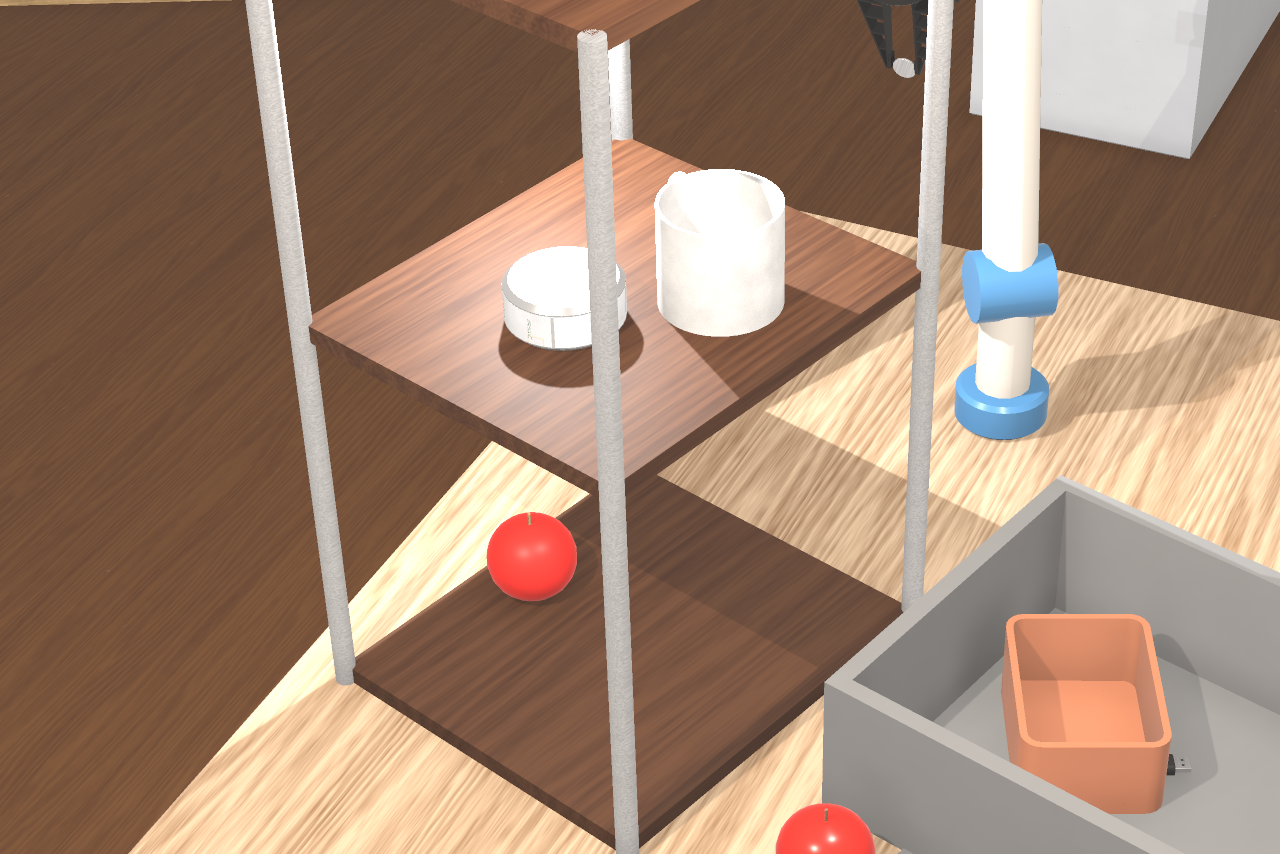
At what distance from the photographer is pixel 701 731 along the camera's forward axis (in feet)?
6.138

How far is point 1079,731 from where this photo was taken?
1872mm

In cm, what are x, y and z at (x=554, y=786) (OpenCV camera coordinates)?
(-6.2, 26.0, 182.9)

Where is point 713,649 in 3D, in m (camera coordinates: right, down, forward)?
(0.057, 0.171, 1.944)

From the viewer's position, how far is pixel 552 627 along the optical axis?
6.462 feet

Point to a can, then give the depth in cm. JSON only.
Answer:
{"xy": [554, 298], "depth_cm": 170.4}

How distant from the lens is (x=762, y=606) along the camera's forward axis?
1.983 metres

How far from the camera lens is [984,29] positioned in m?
2.018

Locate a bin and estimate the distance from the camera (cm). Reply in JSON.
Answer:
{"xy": [1087, 703], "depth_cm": 189.6}

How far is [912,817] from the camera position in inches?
69.37

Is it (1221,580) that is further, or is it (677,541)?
(677,541)

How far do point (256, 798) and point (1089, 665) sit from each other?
24.78 inches

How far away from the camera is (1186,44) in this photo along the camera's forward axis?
3.662 metres

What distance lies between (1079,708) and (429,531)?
0.556m

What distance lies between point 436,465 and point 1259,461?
133.1cm

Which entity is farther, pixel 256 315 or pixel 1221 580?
pixel 256 315

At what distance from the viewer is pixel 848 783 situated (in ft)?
5.880

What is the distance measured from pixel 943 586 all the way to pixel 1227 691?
249 mm

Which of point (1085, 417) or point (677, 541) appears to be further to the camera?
point (1085, 417)
